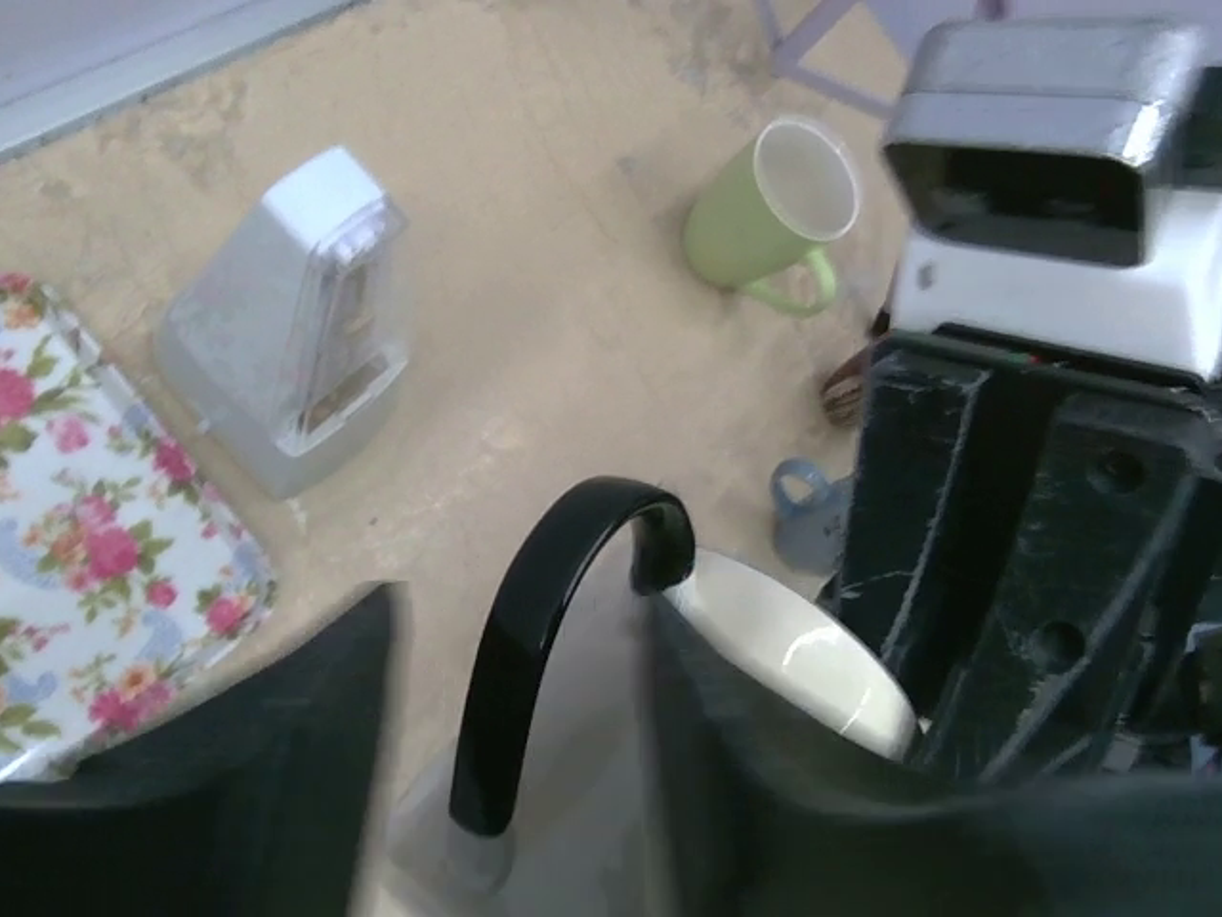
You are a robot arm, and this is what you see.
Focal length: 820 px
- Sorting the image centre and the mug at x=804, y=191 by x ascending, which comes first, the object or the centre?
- The centre
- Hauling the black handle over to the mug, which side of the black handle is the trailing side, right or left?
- Left
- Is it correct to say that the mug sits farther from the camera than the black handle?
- Yes
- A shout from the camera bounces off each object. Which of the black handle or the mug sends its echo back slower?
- The mug
